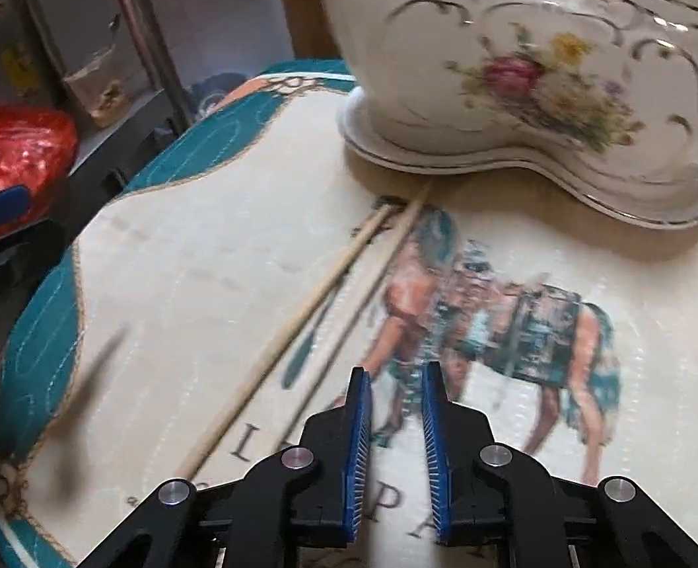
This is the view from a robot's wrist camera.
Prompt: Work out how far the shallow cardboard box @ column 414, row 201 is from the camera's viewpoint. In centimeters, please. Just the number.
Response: Not in frame

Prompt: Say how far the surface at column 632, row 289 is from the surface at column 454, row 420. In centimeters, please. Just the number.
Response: 9.7

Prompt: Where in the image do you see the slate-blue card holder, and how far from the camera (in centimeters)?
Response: Not in view

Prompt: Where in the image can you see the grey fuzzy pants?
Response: Not visible

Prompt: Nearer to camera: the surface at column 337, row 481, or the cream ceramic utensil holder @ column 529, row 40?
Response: surface at column 337, row 481

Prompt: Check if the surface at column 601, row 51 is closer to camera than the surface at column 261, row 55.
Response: Yes

